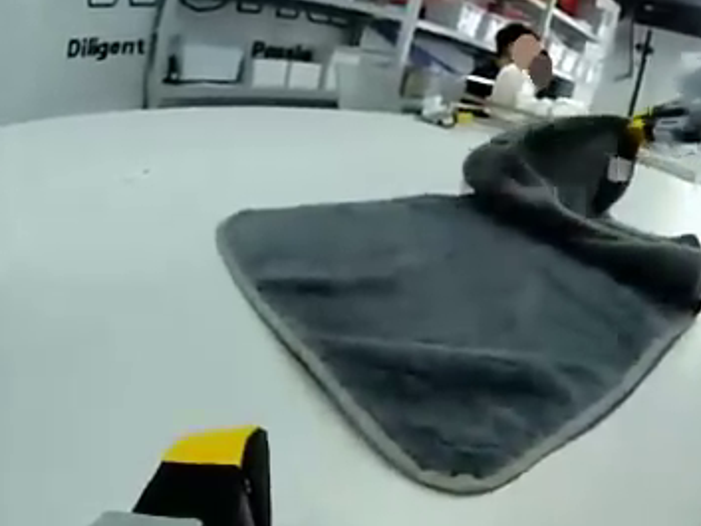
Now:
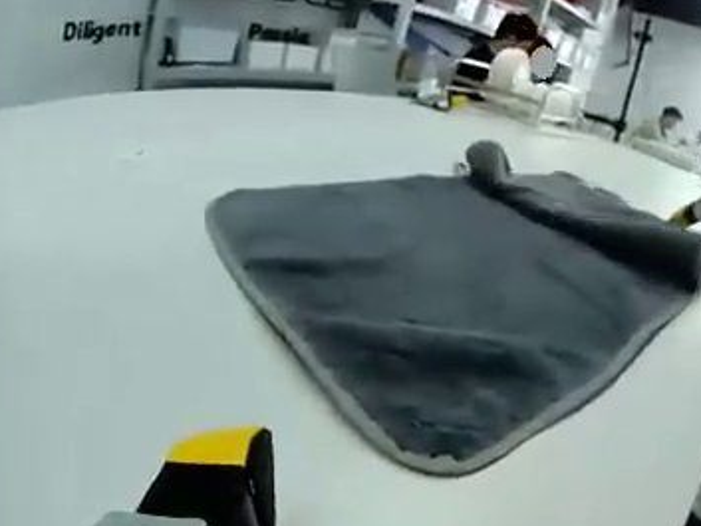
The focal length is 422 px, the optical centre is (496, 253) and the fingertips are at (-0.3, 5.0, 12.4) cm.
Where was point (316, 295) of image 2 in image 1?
[327, 315]
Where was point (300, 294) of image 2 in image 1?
[312, 314]
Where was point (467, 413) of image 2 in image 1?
[486, 432]
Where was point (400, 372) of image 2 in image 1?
[417, 392]
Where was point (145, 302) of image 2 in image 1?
[157, 322]
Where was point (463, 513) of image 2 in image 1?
out of view
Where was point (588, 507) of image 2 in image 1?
[606, 521]
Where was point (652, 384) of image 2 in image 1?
[664, 398]
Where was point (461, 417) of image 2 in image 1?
[480, 436]
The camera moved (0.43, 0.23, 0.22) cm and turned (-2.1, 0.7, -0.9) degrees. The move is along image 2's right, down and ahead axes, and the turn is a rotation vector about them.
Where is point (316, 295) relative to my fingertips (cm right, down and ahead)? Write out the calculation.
Same point in image 1: (327, 315)
Lens distortion: small
Without the rotation = (327, 315) rotated by (2.1, -0.7, 0.9) degrees = (321, 297)
Parallax in x = 321 - 316 = 5 px, too small to triangulate
Depth ≈ 22.9 cm
Right of the camera ≈ -10.5 cm
Down from the camera ≈ 2.5 cm
Offset = (right, down, depth) - fingertips = (-10.5, 2.5, 22.9) - (-0.3, 5.0, 12.4) = (-10.2, -2.5, 10.5) cm
Between the fingers? no
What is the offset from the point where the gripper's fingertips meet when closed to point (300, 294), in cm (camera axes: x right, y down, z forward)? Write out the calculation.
Same point in image 1: (312, 314)
Lens distortion: too large to triangulate
Depth ≈ 22.5 cm
Right of the camera ≈ -11.3 cm
Down from the camera ≈ 2.4 cm
Offset = (right, down, depth) - fingertips = (-11.3, 2.4, 22.5) - (-0.3, 5.0, 12.4) = (-11.0, -2.6, 10.1) cm
Between the fingers? no
